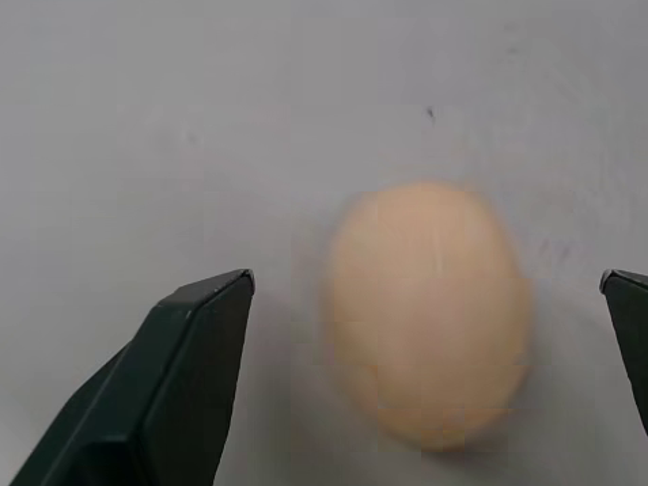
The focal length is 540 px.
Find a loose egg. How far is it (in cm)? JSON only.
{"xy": [429, 314], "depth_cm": 8.9}
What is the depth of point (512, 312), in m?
0.096
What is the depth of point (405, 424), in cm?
9.0
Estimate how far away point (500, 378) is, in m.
0.092
